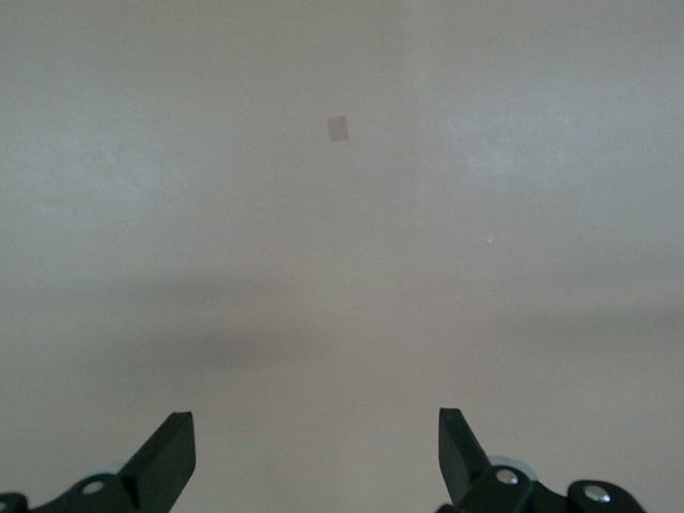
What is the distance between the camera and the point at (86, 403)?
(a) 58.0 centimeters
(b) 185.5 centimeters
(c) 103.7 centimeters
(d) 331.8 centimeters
a
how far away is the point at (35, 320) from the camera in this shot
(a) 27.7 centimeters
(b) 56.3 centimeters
b
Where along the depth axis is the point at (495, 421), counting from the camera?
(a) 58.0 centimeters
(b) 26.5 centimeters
a
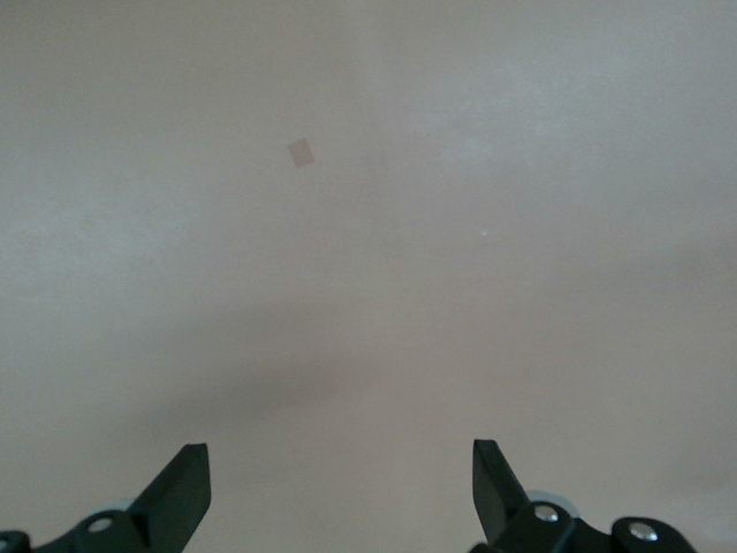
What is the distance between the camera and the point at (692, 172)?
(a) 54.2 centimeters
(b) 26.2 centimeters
a
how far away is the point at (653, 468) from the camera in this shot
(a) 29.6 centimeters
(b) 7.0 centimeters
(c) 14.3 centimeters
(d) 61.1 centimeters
d
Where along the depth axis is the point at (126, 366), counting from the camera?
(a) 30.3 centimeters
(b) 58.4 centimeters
b
